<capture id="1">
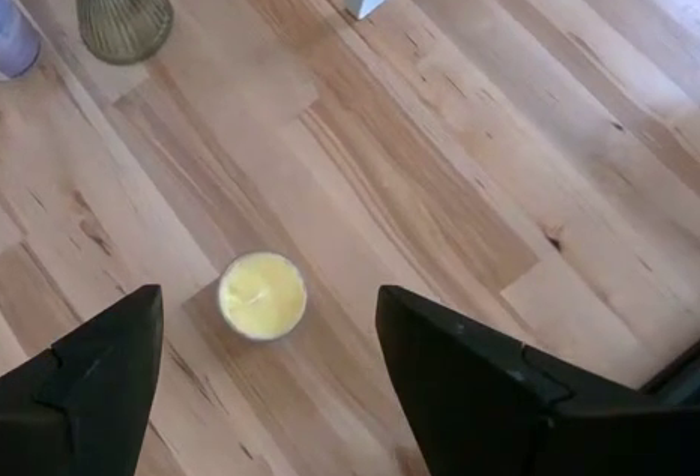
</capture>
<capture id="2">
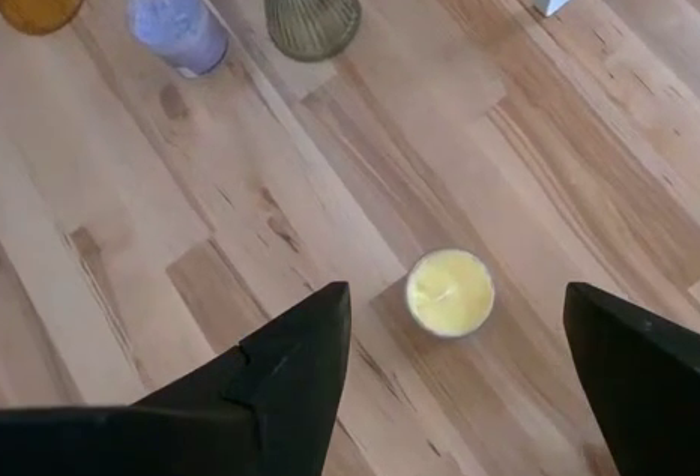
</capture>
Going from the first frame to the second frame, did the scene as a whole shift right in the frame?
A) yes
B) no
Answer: A
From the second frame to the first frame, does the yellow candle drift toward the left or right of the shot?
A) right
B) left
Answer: B
